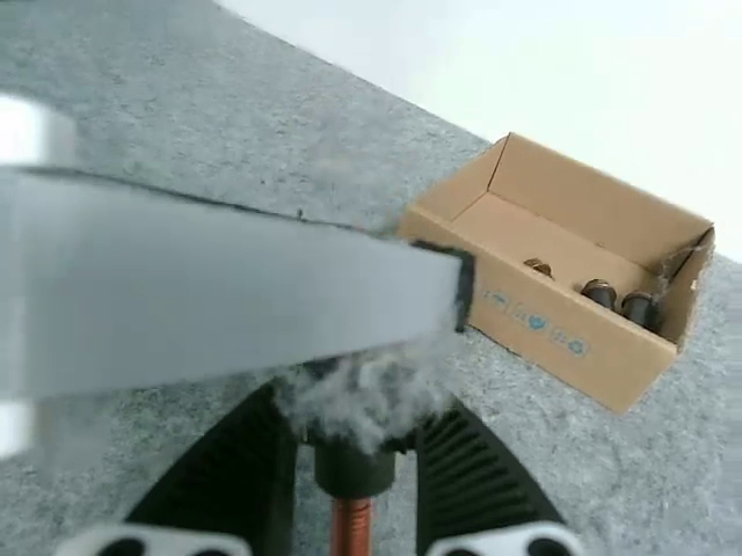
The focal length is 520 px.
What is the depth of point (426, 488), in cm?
9.0
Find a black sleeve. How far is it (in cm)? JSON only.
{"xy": [349, 465], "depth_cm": 11.0}
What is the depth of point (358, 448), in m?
0.109
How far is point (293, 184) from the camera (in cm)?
36.9
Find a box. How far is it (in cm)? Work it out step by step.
Position in the image: (545, 330)
Opposite edges: (437, 183), (689, 332)
Span in the image = sqrt((689 - 437)**2 + (332 - 183)**2) = 293 px
Physical span ~ 15.4 cm
Distance = focal length * physical span / span in the image = 520 * 15.4 / 293 = 27.3 cm
